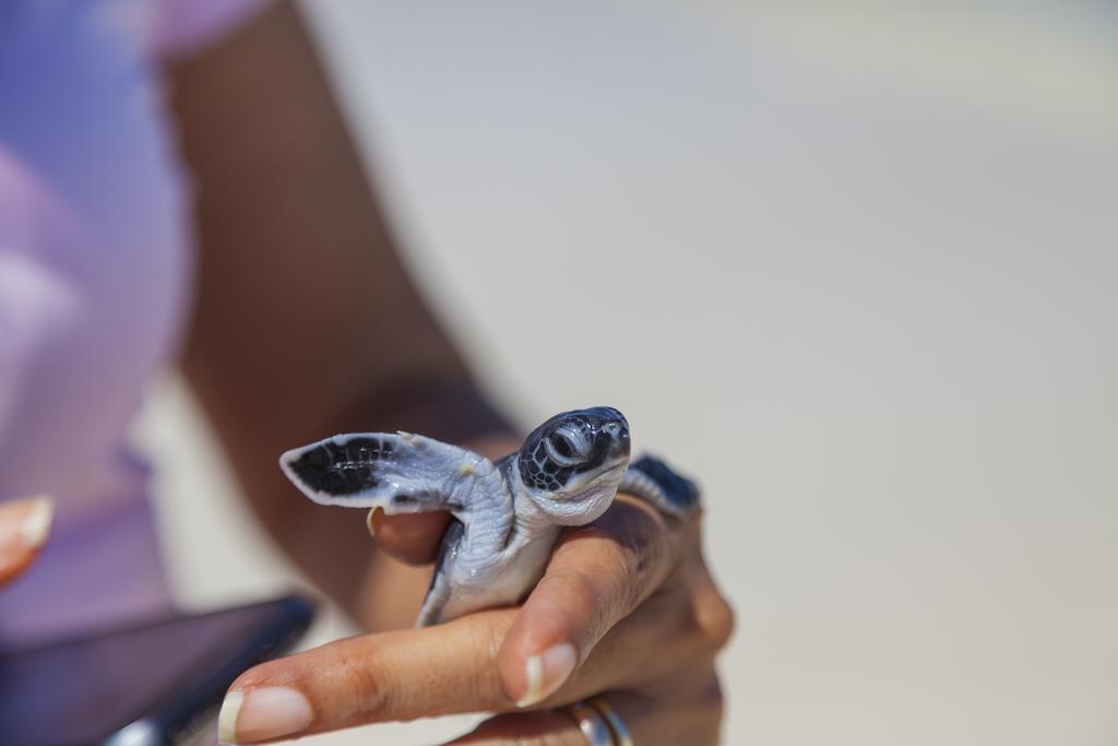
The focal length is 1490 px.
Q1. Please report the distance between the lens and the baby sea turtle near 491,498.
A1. Roughly 26.2 cm.

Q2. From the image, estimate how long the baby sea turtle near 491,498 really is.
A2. Roughly 6.8 cm.

